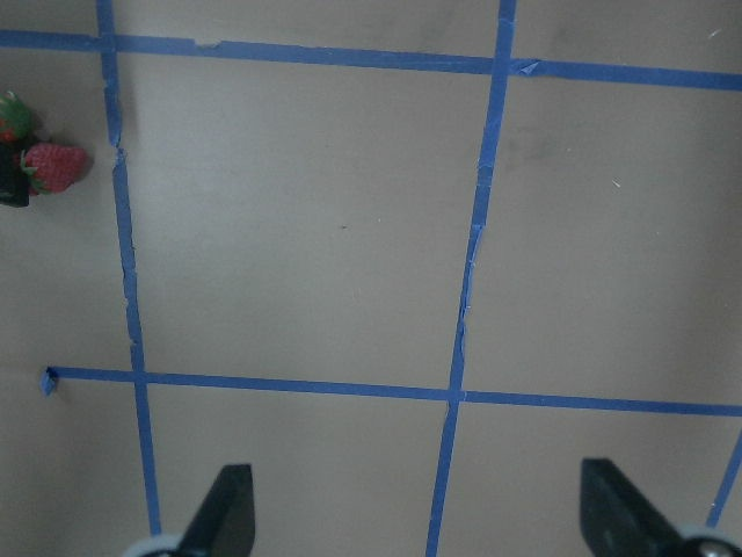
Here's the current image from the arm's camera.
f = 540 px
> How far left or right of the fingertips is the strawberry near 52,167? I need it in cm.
21.5 cm to the left
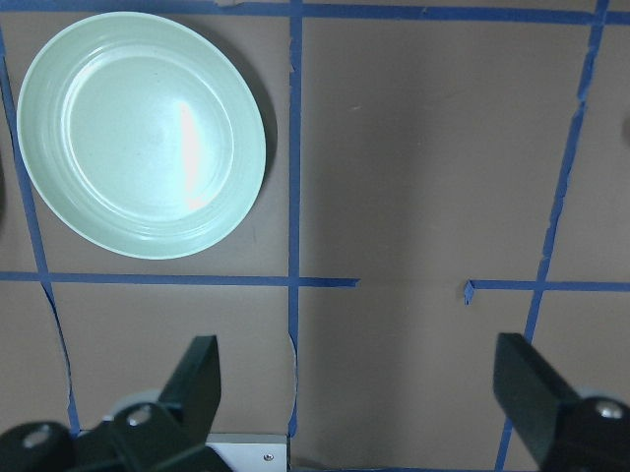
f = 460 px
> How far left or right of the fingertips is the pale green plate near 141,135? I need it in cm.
17.0 cm to the left
